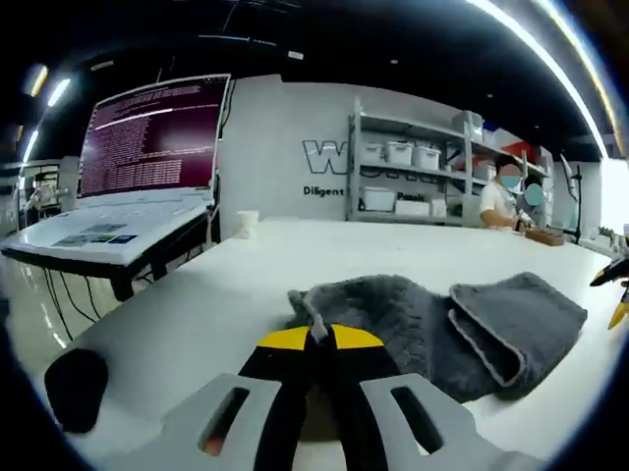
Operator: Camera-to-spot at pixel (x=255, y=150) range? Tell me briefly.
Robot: The camera is 2.5 m from the spot at pixel (x=255, y=150).
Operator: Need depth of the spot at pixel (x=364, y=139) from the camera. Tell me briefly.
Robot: Roughly 2.6 m.
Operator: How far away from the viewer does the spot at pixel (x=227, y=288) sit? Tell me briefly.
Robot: 0.3 m or so.
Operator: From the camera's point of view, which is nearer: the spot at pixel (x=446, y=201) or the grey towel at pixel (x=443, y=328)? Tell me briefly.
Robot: The grey towel at pixel (x=443, y=328), it seems.
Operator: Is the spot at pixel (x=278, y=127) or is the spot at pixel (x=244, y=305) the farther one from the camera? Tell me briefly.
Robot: Probably the spot at pixel (x=278, y=127).
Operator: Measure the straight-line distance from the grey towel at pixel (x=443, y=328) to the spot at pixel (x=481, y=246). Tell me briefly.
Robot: Estimated: 0.6 m.
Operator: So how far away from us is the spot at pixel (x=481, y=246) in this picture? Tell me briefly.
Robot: The spot at pixel (x=481, y=246) sits about 0.6 m away.
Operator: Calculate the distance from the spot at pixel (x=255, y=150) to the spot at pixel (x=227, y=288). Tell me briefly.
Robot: Roughly 2.6 m.
